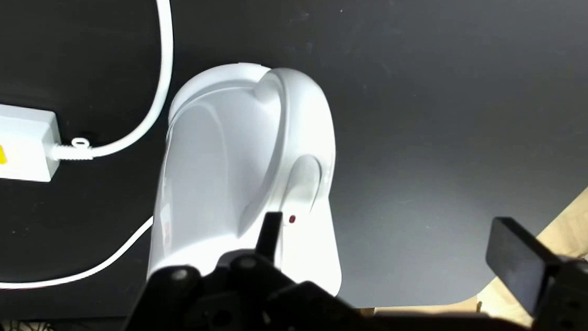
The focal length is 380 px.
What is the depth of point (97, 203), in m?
0.409
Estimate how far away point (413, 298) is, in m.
0.690
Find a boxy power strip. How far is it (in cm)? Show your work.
Pixel: (19, 136)
Edges: (14, 179), (21, 107)
Apparent span = sqrt((21 - 14)**2 + (179 - 107)**2) = 72 px
Actual span ~ 5.9 cm
Distance from the camera = focal length * actual span / apparent span = 380 * 5.9 / 72 = 31.1 cm
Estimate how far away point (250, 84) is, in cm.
30.7
